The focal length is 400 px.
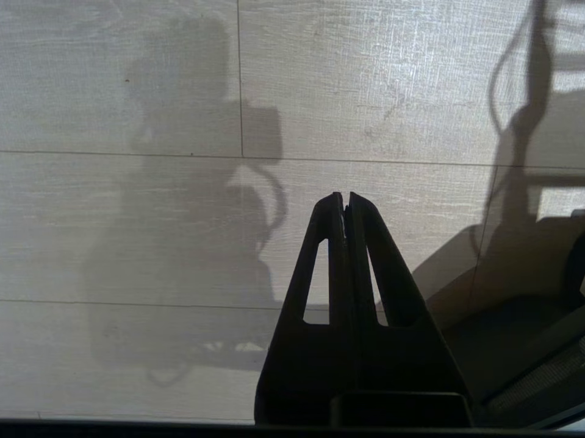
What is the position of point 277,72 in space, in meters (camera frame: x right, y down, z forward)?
(-0.015, -0.150, 0.406)

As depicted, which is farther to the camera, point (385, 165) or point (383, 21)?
point (385, 165)

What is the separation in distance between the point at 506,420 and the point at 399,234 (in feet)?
0.747

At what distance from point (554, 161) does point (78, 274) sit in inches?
22.99

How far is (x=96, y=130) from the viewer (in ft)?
1.439

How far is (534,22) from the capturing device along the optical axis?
37.5cm

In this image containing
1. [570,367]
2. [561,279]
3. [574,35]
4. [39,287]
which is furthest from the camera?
[39,287]

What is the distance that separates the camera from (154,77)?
0.414 m

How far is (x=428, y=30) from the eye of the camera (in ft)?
1.257

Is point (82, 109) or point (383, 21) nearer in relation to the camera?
point (383, 21)

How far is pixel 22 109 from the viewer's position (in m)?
0.435

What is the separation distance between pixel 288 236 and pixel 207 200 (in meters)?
0.104

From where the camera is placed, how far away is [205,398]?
0.584 meters

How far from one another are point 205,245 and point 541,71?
0.413 meters

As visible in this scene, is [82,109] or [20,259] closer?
[82,109]

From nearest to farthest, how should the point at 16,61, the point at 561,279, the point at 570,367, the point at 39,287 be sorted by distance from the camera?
the point at 570,367
the point at 16,61
the point at 561,279
the point at 39,287

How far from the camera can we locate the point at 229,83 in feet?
1.354

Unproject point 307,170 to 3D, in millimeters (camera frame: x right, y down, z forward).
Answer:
(17, -55, 444)

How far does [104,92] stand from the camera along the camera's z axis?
423 mm

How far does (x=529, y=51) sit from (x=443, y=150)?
4.89 inches

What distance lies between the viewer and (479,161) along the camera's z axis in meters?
0.430

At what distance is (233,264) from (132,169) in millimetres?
160

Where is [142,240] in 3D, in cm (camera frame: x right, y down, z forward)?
(-18.1, 2.6, 48.8)
